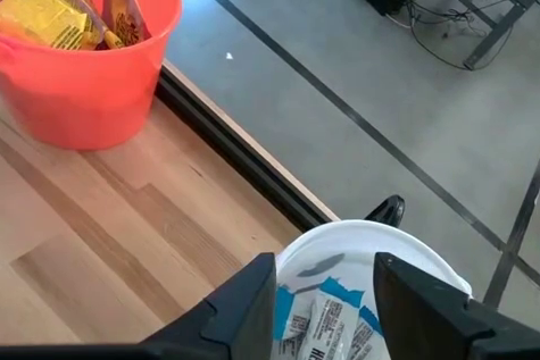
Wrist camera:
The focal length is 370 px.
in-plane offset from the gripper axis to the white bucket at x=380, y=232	right 4.2 cm; down 4.3 cm
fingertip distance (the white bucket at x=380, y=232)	13.1 cm
